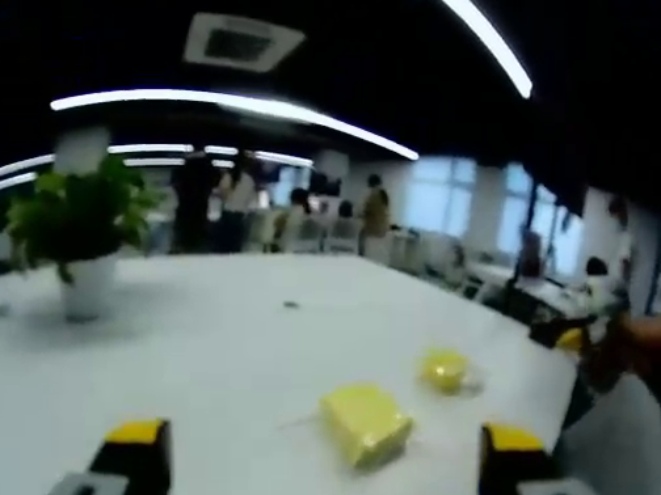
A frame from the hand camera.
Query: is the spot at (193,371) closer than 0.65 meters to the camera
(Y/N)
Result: Y
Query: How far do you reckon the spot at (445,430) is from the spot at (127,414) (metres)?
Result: Approx. 0.395 meters
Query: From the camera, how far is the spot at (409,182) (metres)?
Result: Approx. 5.322 meters
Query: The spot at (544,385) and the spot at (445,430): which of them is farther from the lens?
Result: The spot at (544,385)
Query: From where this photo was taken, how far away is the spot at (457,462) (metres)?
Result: Approx. 0.215 meters
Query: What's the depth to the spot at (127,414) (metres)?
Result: Approx. 0.206 meters
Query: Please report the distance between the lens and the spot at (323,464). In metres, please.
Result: Approx. 0.210 meters
